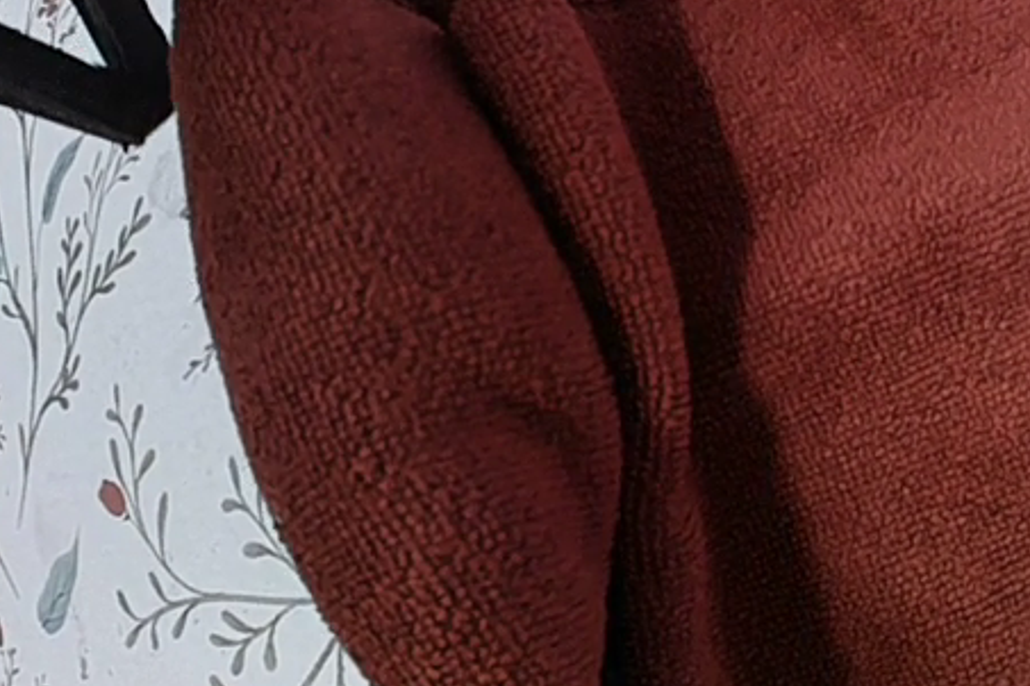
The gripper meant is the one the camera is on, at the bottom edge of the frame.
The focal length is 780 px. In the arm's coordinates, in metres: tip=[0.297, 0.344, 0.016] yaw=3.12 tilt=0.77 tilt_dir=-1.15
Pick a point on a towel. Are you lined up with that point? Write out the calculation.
Towel: at (731, 271)
Going straight down, the gripper lands at: (538, 666)
Offset right in the image ≈ 0.029 m
Offset up in the image ≈ 0.052 m
Image right, in the arm's axes = (cos(yaw), sin(yaw)) = (cos(3.12), sin(3.12)) = (-1.000, 0.022)
Image up, in the arm's axes = (-sin(yaw), cos(yaw)) = (-0.022, -1.000)
Move = offset right · image right + offset up · image up = 0.029 · (-1.000, 0.022) + 0.052 · (-0.022, -1.000) = (-0.030, -0.051) m
New position = tip + move = (0.297, 0.344) + (-0.030, -0.051) = (0.267, 0.293) m
Distance to move = √((-0.030)² + (-0.051)²) = 0.059 m
Lined up (within 0.02 m)? 0.059 ≥ 0.02, so no
